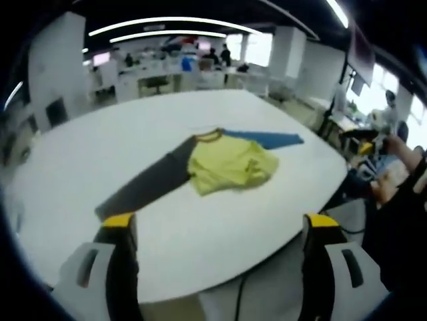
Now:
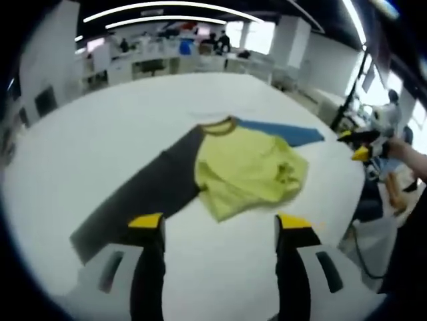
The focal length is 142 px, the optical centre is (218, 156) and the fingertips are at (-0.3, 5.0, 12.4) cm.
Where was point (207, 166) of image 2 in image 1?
[197, 162]
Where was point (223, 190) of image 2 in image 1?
[206, 176]
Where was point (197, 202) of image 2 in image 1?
[188, 184]
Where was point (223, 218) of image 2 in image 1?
[204, 194]
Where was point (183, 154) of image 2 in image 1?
[181, 155]
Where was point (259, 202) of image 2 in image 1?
[231, 184]
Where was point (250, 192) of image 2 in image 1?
[225, 178]
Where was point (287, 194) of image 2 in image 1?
[253, 180]
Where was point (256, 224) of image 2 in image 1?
[230, 199]
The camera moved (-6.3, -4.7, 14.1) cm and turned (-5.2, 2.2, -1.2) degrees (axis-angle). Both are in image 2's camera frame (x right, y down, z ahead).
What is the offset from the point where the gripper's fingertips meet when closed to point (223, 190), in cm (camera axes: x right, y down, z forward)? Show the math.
Same point in image 1: (206, 176)
Lens distortion: small
Without the rotation = (206, 176) rotated by (5.2, -2.2, 1.2) degrees = (200, 163)
Parallax in y = 163 - 190 = -27 px
Pixels from centre = 163 - 156 = 7 px
Depth = (focal length × move down - pixels from centre × move ahead) / parallax = (142 × (-4.7) - 7 × 14.1) / (-27) = (-667.4 - 98.7) / (-27) = -766.1 / (-27) = 28.4 cm
Right of the camera = (x - centre x) × depth / focal length = (223 - 218) × 28.4 / 142 = 1.0 cm
Down from the camera = (y - centre y) × depth / focal length = (190 - 156) × 28.4 / 142 = 6.8 cm
Offset = (right, down, depth) - fingertips = (1.0, 6.8, 28.4) - (-0.3, 5.0, 12.4) = (1.3, 1.8, 16.0) cm
Would the fingertips close on that exact spot? no
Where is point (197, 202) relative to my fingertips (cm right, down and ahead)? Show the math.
Same point in image 1: (188, 184)
Lens distortion: small
Without the rotation = (188, 184) rotated by (5.2, -2.2, 1.2) degrees = (182, 170)
Parallax in y = 170 - 202 = -32 px
Pixels from centre = 170 - 156 = 14 px
Depth = (focal length × move down - pixels from centre × move ahead) / parallax = (142 × (-4.7) - 14 × 14.1) / (-32) = (-667.4 - 197.4) / (-32) = -864.8 / (-32) = 27.0 cm
Right of the camera ≈ -4.1 cm
Down from the camera ≈ 9.2 cm
Offset = (right, down, depth) - fingertips = (-4.1, 9.2, 27.0) - (-0.3, 5.0, 12.4) = (-3.8, 4.2, 14.6) cm
Would the fingertips close on that exact spot? no
